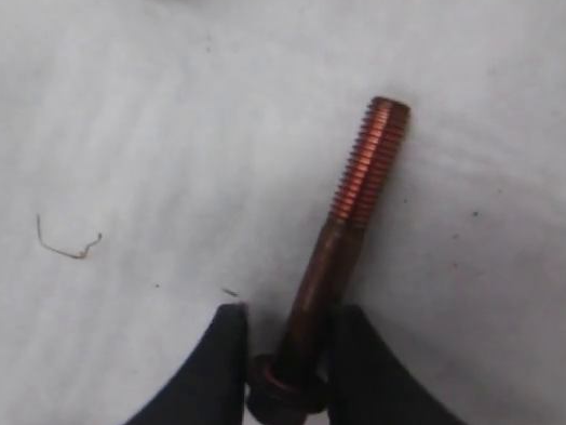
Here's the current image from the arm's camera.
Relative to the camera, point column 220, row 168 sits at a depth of 12 centimetres.
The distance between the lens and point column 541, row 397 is 12 centimetres.
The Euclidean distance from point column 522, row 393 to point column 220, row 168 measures 9 centimetres.
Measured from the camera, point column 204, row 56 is 12 centimetres away.
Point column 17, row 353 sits 14 centimetres from the camera.
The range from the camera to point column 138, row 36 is 12 centimetres.
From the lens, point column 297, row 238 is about 12 centimetres away.
